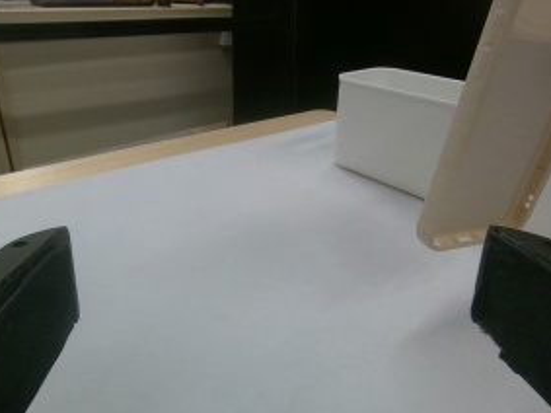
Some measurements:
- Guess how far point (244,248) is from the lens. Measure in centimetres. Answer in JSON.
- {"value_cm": 31.7}
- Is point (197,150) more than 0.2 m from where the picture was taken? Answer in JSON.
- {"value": true}
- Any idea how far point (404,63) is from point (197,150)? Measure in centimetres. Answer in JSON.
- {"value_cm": 87.5}
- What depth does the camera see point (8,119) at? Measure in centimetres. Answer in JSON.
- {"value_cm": 127.9}
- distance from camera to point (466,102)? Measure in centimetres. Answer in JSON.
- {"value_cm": 22.4}
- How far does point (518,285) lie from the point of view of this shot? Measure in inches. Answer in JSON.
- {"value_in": 3.3}
